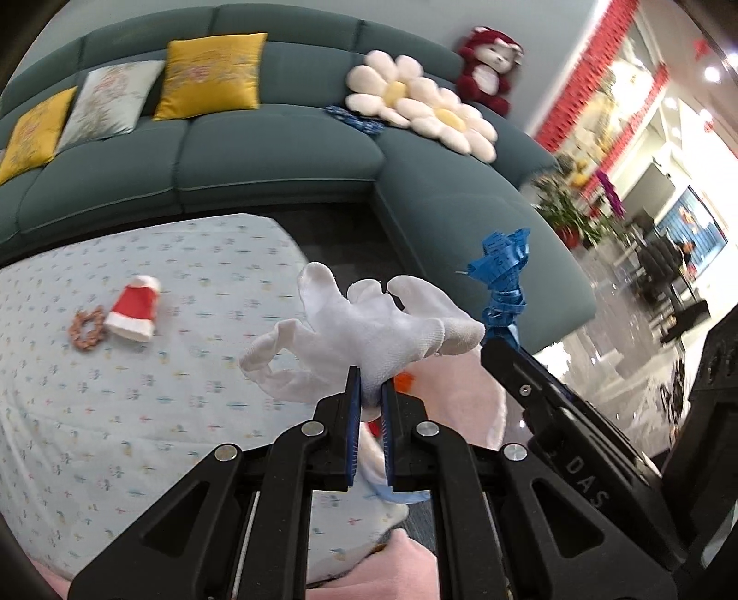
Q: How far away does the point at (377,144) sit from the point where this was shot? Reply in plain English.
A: As far as I can tell, the point at (377,144) is 38.4 inches from the camera.
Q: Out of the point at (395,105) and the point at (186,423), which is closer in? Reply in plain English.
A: Between the point at (186,423) and the point at (395,105), the nearer to the camera turns out to be the point at (186,423).
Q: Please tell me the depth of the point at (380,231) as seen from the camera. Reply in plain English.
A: The point at (380,231) appears at a camera distance of 50.0 inches.
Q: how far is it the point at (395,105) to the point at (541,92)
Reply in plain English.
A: Between the point at (395,105) and the point at (541,92), the distance is 37.6 inches.
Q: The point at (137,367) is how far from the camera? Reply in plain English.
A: The z-distance from the camera to the point at (137,367) is 10.8 inches.
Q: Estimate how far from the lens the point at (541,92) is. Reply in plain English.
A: The scene depth at the point at (541,92) is 44.0 inches.
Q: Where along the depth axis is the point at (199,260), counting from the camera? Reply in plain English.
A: As far as I can tell, the point at (199,260) is 15.7 inches from the camera.
